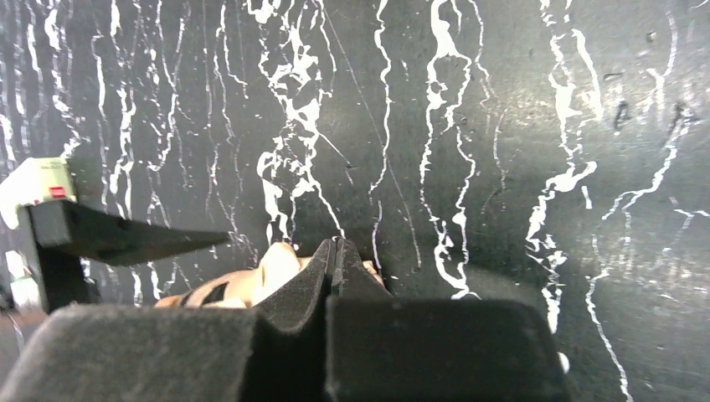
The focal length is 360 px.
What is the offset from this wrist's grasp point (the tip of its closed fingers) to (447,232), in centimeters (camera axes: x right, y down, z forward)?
(6.2, -0.1, 6.4)

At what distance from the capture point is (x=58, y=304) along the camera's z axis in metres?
0.162

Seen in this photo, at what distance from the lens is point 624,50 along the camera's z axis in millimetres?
163

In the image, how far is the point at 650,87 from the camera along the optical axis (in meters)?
0.159

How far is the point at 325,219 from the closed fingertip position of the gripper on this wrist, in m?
0.106

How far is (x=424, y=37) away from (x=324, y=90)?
7.3 cm

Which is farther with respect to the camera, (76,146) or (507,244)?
(76,146)

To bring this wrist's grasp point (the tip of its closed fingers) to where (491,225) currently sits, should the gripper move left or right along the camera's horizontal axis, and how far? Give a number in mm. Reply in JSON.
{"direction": "right", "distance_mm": 83}

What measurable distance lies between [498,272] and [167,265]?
305 millimetres

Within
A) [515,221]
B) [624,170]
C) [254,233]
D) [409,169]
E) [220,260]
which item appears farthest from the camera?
[220,260]

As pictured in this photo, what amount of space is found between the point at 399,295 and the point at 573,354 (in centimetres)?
9.9

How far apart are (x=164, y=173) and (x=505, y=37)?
0.988ft

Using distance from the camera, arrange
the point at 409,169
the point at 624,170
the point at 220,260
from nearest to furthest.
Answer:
the point at 624,170
the point at 409,169
the point at 220,260

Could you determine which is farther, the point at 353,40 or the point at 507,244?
the point at 353,40

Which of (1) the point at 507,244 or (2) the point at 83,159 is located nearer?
(1) the point at 507,244

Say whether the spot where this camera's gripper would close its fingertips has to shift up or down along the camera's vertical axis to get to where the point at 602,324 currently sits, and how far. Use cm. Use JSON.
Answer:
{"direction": "down", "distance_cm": 4.2}

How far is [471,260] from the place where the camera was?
8.19 inches

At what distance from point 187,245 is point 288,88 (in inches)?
5.05

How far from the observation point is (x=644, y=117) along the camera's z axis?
162mm

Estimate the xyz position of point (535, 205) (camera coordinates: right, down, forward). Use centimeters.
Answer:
(9.4, 0.0, 18.8)

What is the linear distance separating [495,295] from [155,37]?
0.344 metres

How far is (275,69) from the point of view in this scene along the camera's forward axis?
25.9cm

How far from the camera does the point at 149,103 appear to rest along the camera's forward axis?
0.334 m

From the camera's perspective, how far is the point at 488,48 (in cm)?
19.0

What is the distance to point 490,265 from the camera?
0.203 metres

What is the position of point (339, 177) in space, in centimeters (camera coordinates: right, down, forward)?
(-1.1, -1.8, 24.4)

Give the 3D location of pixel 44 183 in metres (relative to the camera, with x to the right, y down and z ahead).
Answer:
(-0.346, -0.023, 0.400)
